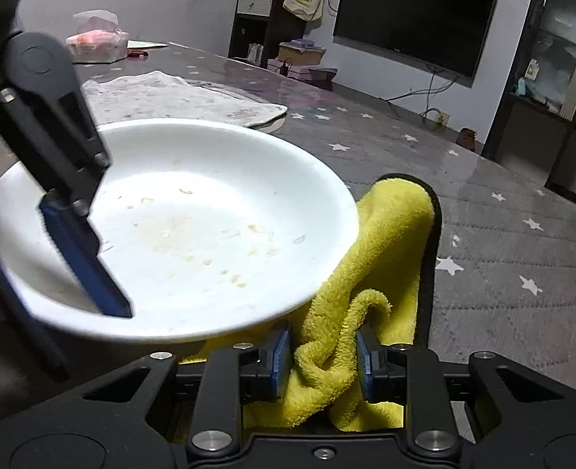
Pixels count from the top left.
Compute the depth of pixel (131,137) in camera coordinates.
The depth is 10.5 inches.

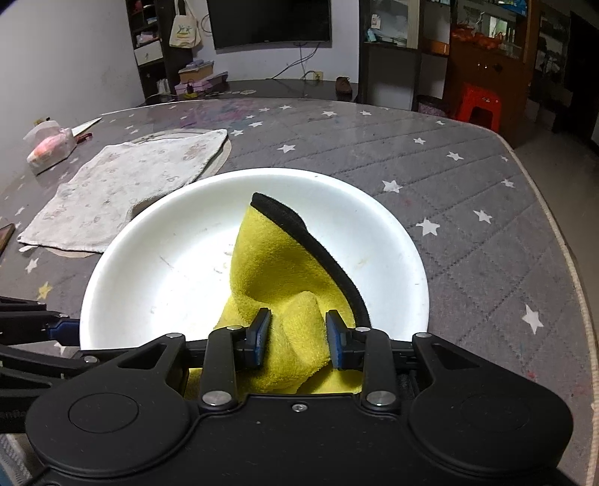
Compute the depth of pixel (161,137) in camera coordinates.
The depth is 17.3 inches.

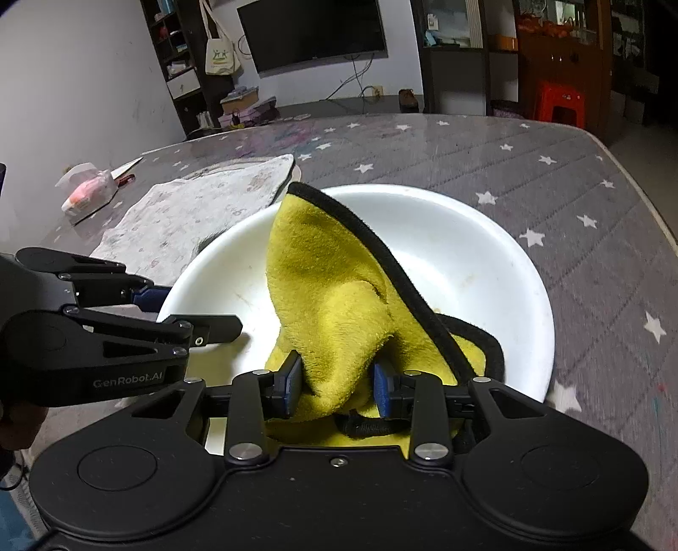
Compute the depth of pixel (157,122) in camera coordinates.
The depth is 79.8 inches.

